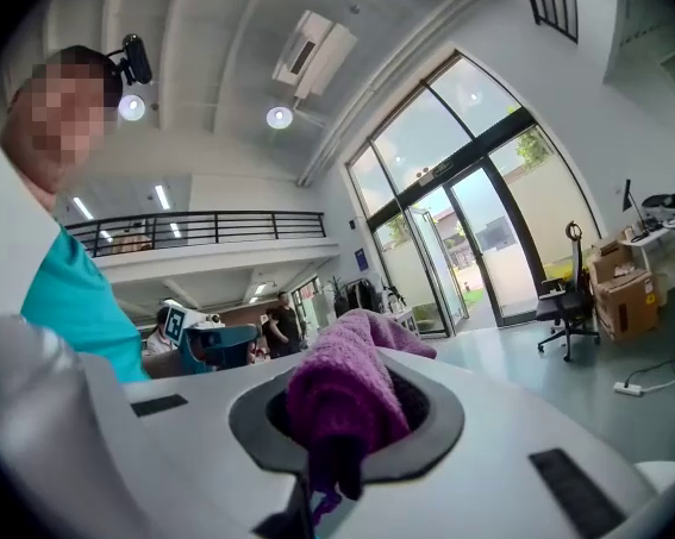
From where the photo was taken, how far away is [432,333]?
9.648 feet

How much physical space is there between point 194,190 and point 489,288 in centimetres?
585.1

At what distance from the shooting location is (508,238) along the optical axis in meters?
1.792

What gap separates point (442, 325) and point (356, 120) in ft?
15.111

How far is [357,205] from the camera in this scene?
12.783 ft

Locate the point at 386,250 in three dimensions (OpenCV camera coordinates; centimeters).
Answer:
(103.0, -40.0, 367.6)

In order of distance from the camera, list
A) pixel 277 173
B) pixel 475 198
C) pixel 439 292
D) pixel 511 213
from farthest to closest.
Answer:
pixel 277 173
pixel 439 292
pixel 475 198
pixel 511 213

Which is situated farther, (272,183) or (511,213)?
(272,183)

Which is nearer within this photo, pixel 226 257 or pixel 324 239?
pixel 226 257

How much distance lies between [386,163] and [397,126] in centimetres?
81.5

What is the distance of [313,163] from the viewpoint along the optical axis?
4.107m

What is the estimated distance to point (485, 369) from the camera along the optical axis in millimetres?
1405

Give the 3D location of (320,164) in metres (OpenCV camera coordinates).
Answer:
(-0.467, -2.695, 4.200)

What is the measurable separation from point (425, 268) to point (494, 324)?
148.8 centimetres

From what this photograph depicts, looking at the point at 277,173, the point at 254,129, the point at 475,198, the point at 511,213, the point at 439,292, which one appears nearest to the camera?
the point at 511,213

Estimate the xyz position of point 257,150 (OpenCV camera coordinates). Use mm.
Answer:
(-2199, -3144, 4060)

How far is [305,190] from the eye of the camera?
4.862 metres

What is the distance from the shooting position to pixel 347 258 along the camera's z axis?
4.224m

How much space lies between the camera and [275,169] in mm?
4356

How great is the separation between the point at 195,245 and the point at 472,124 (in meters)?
4.984

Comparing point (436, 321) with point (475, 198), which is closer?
point (475, 198)

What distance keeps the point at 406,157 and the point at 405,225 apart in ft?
4.382

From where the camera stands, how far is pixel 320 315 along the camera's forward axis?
185.41 inches
